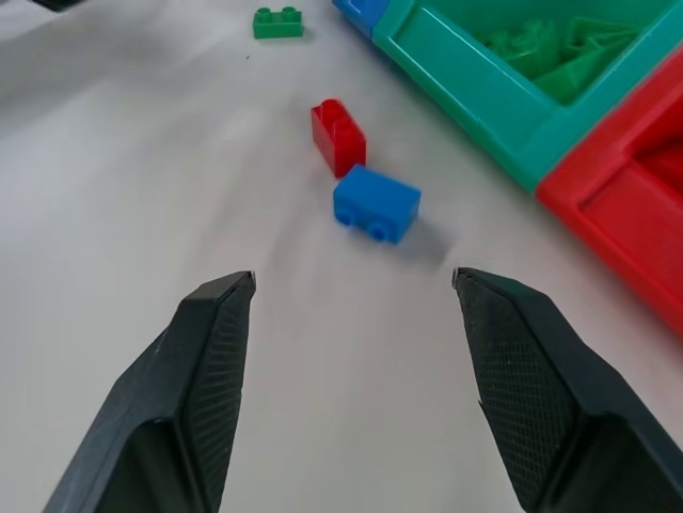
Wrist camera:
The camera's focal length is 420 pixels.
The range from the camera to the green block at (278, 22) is 10.4 in.
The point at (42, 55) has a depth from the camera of 10.4 in.
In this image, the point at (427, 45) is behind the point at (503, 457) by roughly 4.6 in.
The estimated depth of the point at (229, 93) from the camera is 9.4 in.
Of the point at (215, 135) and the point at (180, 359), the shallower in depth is the point at (180, 359).
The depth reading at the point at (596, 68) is 6.1 in.
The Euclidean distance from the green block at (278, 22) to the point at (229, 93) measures 2.5 in.
